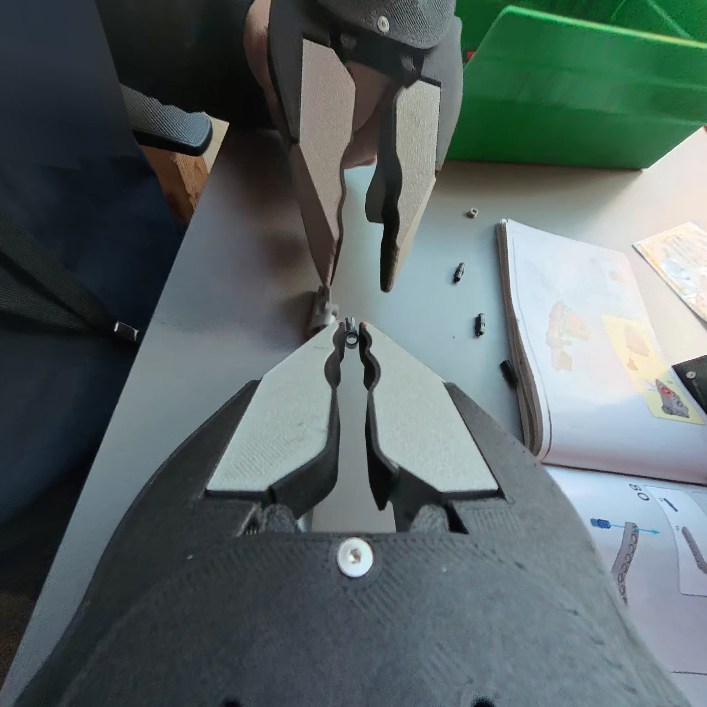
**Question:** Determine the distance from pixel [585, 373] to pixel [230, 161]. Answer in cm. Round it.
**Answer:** 30

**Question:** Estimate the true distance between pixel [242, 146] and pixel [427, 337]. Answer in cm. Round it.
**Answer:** 22

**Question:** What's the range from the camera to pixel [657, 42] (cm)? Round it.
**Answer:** 21

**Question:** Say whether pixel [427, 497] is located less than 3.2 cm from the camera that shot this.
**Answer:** Nope.

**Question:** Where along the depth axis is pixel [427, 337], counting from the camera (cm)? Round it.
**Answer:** 20

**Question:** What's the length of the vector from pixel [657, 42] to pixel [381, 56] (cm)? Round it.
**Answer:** 22

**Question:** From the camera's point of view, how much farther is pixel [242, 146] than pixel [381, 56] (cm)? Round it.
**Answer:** 10

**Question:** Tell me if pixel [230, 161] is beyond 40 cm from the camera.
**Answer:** Nope.

